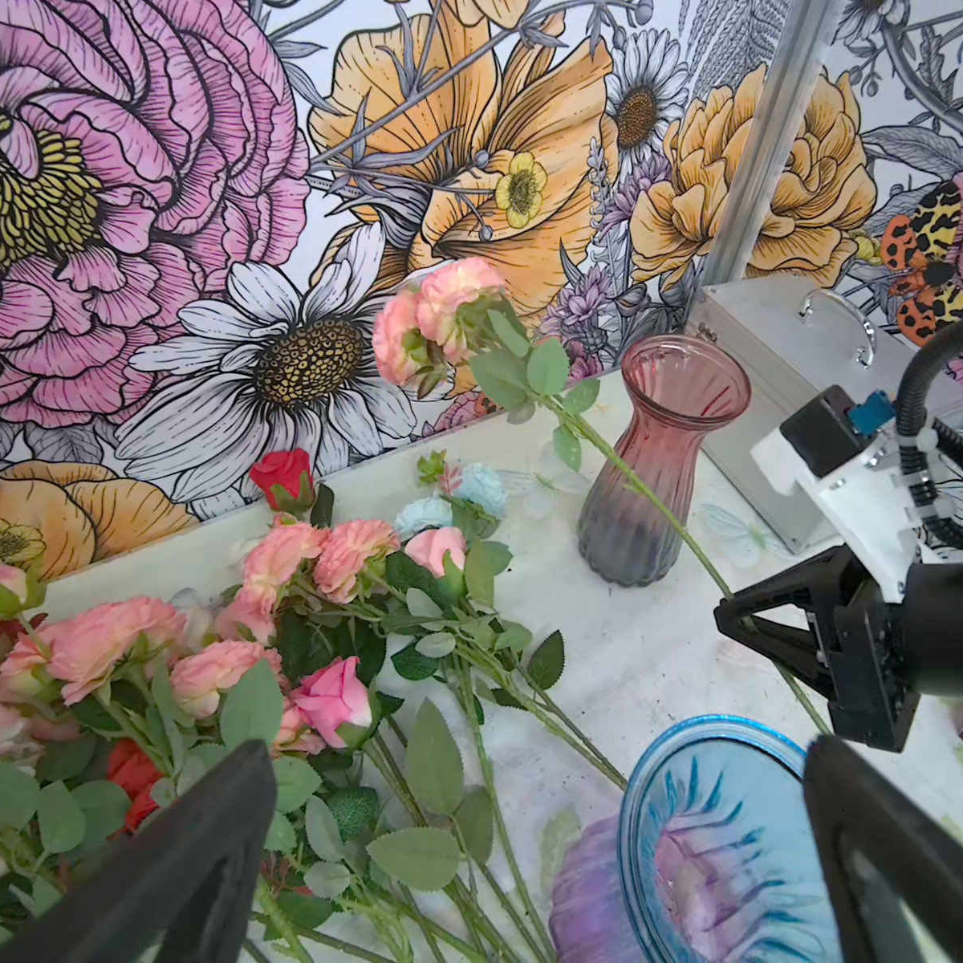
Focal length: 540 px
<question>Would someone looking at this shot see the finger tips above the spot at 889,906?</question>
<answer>Yes.</answer>
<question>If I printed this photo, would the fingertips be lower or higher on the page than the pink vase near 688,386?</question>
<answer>The fingertips are lower in the photo.</answer>
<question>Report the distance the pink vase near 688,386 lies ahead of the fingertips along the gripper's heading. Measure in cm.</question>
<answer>33.3 cm or so.</answer>
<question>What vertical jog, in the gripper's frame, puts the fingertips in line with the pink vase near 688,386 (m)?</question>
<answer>It's 0.048 m down.</answer>
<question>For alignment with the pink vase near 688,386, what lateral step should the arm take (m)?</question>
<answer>0.109 m right or so.</answer>
